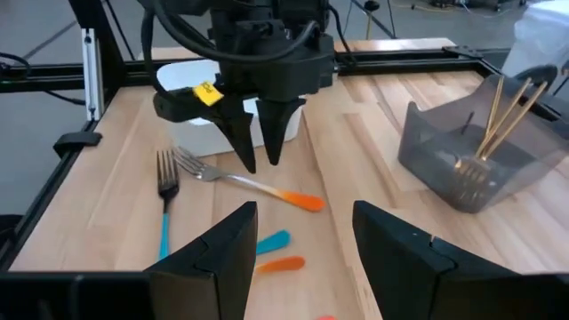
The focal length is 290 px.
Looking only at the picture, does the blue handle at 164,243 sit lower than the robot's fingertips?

Yes.

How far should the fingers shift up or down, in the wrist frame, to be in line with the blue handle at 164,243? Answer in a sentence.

On the wrist cam picture, the blue handle at 164,243 is away from where the fingers aim, vertically, by 129 millimeters down.

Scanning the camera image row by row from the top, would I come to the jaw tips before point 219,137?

No.

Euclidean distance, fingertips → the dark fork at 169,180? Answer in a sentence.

From the fingertips, the distance to the dark fork at 169,180 comes to 296 millimeters.

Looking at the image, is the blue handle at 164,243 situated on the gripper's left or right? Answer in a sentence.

To reach the blue handle at 164,243, the hand has to go left.

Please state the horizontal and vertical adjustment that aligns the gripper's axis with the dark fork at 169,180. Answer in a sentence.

To line the gripper up with the dark fork at 169,180 in its own frame, it should move 153 millimeters left and 95 millimeters down.

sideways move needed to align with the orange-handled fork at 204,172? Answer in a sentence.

Lining my fingers up with the orange-handled fork at 204,172 takes a sideways move of 112 millimeters left.

